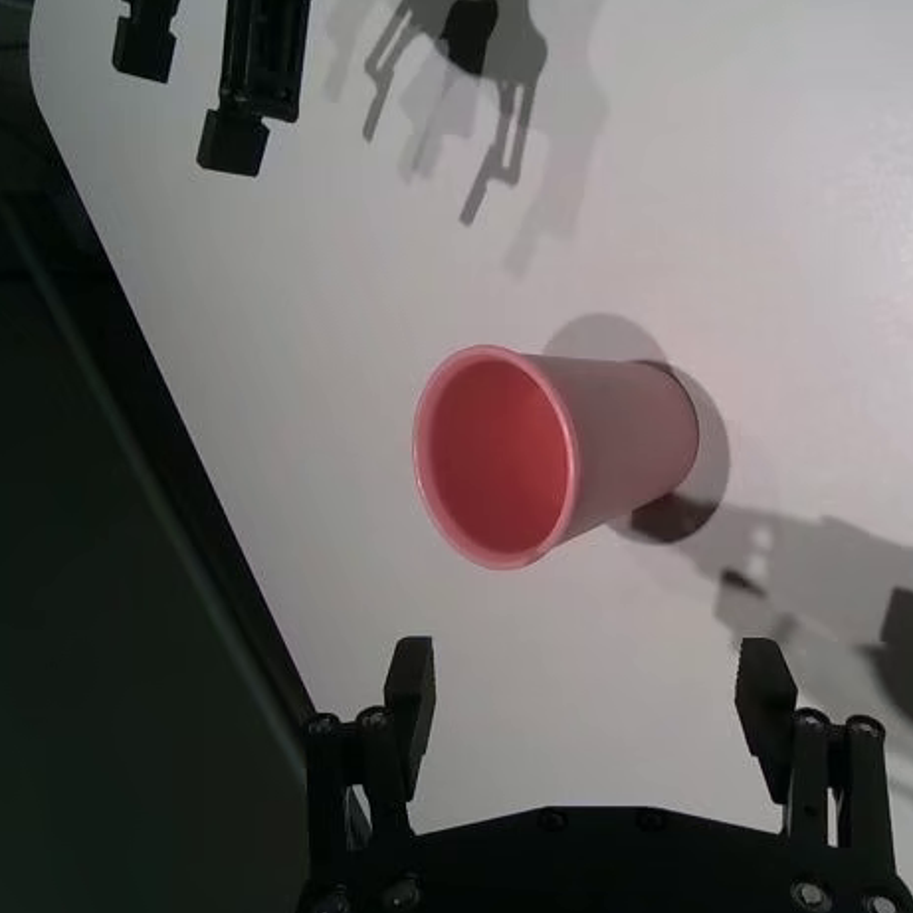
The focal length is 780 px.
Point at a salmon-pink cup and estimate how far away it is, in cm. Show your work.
Position in the image: (537, 450)
Edge pixels: (422, 495), (663, 370)
Size in pixels = √((663 − 422)² + (495 − 370)²) = 271 px
True size ≈ 9.4 cm
Depth = focal length × true size / size in pixels = 780 × 9.4 / 271 = 27.1 cm
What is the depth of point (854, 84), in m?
0.229
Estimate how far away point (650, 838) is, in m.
0.107
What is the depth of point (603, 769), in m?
0.324
